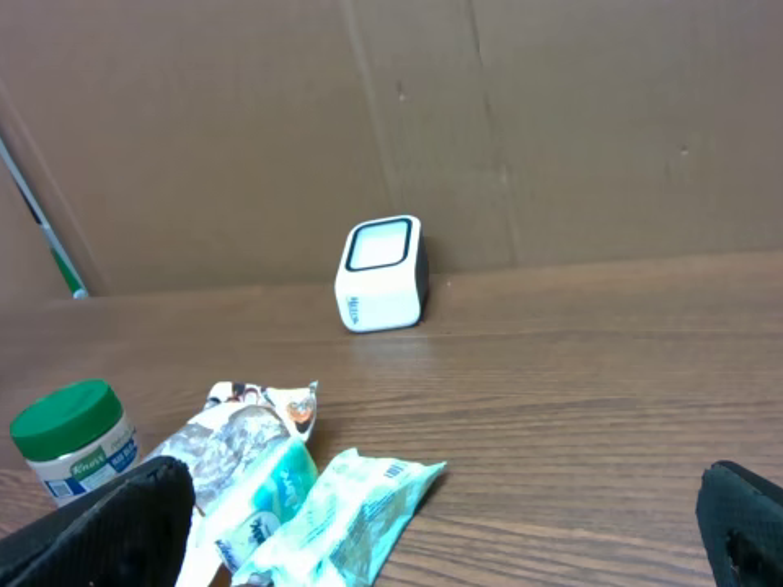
To line the gripper up with the teal packet near column 328, row 548, it should move 64 millimetres to the left and 167 millimetres down.
Centering the tool tip on the green-lidded jar near column 70, row 431 calls for a sideways translation of 264 millimetres to the left.
The fingertips would draw level with the teal packet near column 328, row 548 after a forward move of 124 millimetres.
